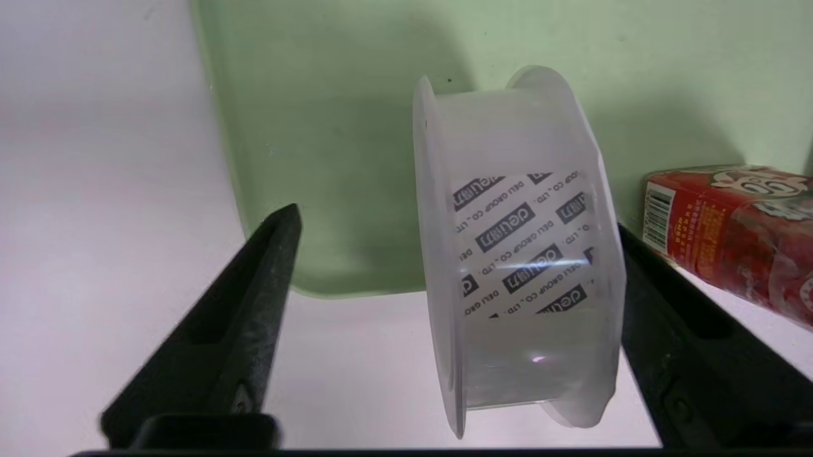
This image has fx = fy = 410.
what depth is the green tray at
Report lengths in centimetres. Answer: Looks like 16.1 centimetres.
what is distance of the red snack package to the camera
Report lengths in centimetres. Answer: About 12.9 centimetres from the camera.
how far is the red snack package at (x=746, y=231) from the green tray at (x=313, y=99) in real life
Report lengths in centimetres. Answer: Looks like 15.7 centimetres.
